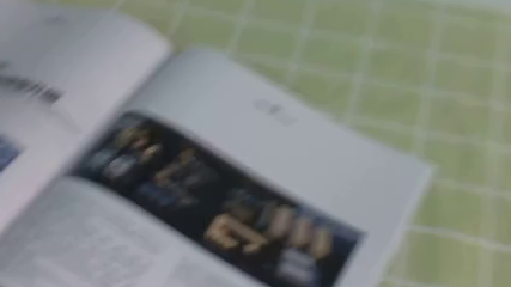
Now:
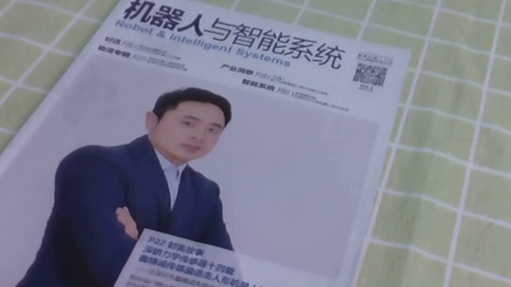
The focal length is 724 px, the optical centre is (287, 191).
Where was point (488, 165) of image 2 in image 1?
[501, 245]
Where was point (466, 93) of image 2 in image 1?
[471, 157]
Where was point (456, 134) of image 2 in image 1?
[464, 210]
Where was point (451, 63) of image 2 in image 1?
[453, 121]
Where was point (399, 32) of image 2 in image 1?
[394, 89]
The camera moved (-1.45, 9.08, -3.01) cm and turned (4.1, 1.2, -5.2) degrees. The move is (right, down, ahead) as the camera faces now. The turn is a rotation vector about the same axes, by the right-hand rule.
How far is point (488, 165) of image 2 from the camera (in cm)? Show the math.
Match in image 1: (501, 245)
Lens distortion: small
With the camera's turn undone = (501, 245) rotated by (-4.1, -1.2, 5.2) degrees = (478, 316)
Shift in y = 316 - 165 = 151 px
Pixels from centre = 316 - 191 = 125 px
Depth = (focal length × move down - pixels from centre × move ahead) / shift = (724 × 9.08 - 125 × (-3.01)) / 151 = (6573.92 - (-376.25)) / 151 = 6950.17 / 151 = 46.0 cm
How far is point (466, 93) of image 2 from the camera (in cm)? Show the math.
Match in image 1: (471, 157)
Lens distortion: small
With the camera's turn undone = (471, 157) rotated by (-4.1, -1.2, 5.2) degrees = (455, 225)
Shift in y = 225 - 93 = 132 px
Pixels from centre = 225 - 191 = 34 px
Depth = (focal length × move down - pixels from centre × move ahead) / shift = (724 × 9.08 - 34 × (-3.01)) / 132 = (6573.92 - (-102.34)) / 132 = 6676.26 / 132 = 50.6 cm
